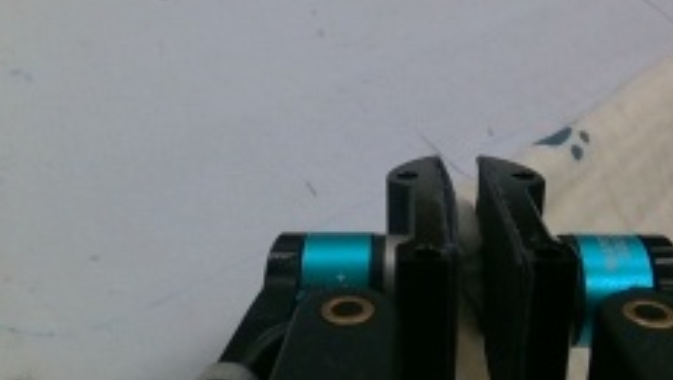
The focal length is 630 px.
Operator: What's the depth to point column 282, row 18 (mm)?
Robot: Roughly 232 millimeters.
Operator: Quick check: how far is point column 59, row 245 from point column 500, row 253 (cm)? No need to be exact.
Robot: Close to 12 centimeters.
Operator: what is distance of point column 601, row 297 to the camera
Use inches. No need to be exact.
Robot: Around 3 inches.
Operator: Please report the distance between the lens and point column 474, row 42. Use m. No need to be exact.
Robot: Point column 474, row 42 sits about 0.24 meters away.
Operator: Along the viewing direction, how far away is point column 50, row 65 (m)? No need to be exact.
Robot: 0.20 meters.
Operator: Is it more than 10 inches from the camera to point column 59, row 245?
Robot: no
